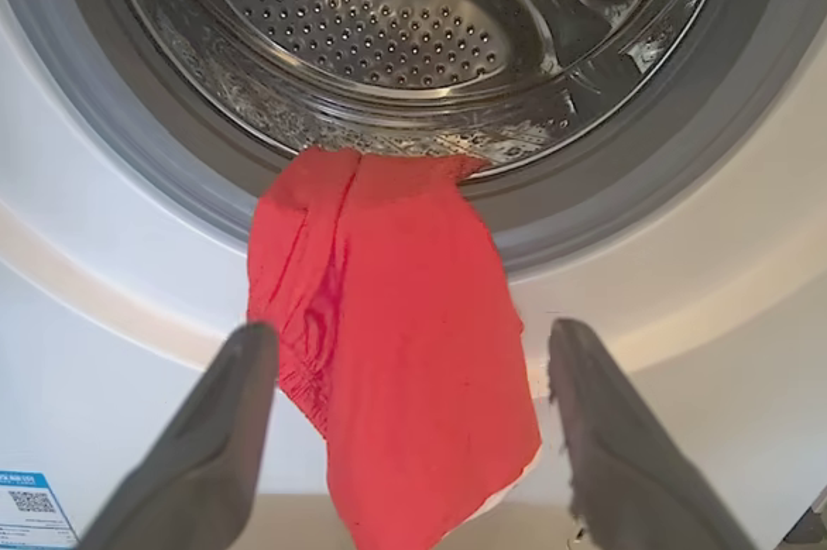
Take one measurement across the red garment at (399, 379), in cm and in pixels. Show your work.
True size ≈ 21.4 cm
Endpoints: (343, 151), (439, 539)
Size in pixels = √((439 − 343)² + (539 − 151)²) = 400 px
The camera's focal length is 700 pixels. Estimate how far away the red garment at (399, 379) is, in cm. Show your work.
Depth = focal length × true size / size in pixels = 700 × 21.4 / 400 = 37.4 cm
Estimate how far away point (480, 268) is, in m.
0.348
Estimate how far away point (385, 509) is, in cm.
35.5
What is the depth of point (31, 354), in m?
0.383
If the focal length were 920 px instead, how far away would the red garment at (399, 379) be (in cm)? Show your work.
Depth = focal length × true size / size in pixels = 920 × 21.4 / 400 = 49.2 cm
